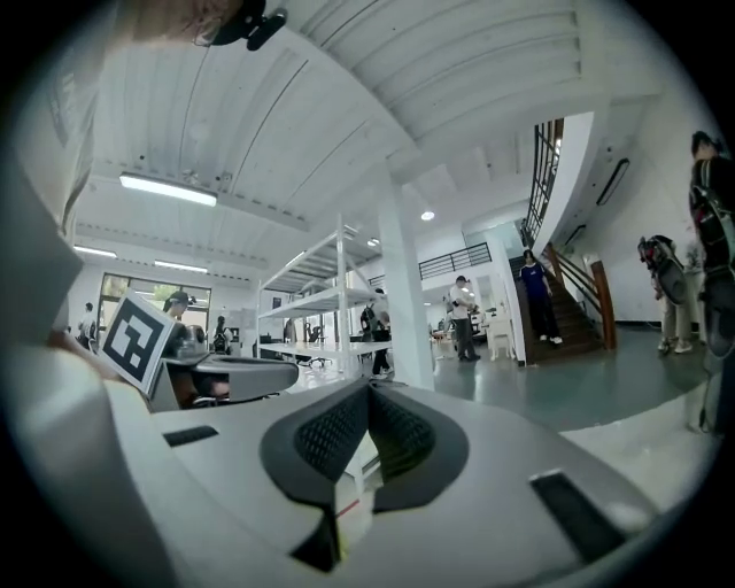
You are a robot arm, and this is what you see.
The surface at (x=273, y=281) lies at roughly 208.4 cm from the camera.
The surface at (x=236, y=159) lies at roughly 129.0 cm from the camera.
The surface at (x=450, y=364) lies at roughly 298.5 cm from the camera.
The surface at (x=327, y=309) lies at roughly 203.0 cm from the camera.
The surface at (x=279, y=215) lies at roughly 226.2 cm from the camera.
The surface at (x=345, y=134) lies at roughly 133.0 cm from the camera.
